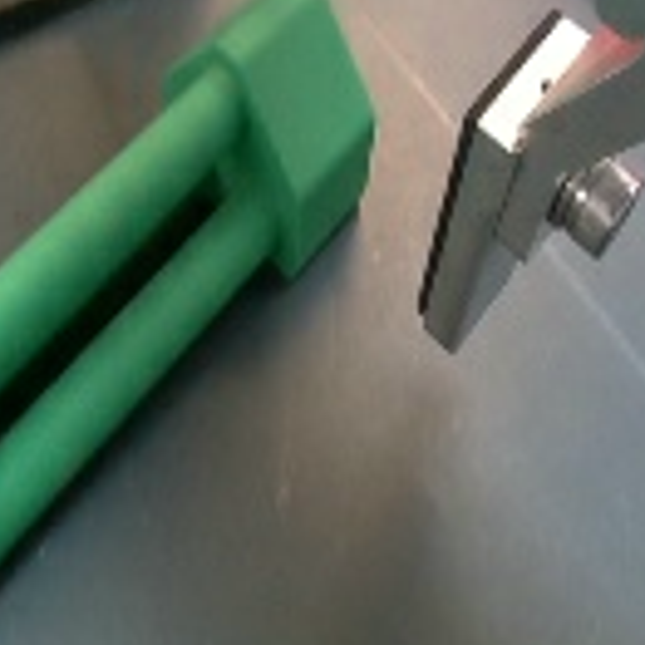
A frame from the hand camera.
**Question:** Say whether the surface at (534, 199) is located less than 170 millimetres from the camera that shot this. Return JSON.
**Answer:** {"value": true}

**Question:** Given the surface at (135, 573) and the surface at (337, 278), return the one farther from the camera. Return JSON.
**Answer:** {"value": "surface at (337, 278)"}

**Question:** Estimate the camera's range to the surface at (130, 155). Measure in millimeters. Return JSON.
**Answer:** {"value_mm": 134}

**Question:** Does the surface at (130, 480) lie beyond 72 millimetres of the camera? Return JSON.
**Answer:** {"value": true}

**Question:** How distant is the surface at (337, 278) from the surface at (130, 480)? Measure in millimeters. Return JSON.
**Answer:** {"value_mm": 55}

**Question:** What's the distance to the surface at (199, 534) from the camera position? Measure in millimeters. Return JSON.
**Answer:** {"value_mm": 139}

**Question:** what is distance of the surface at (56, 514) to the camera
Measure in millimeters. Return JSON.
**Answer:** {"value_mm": 137}

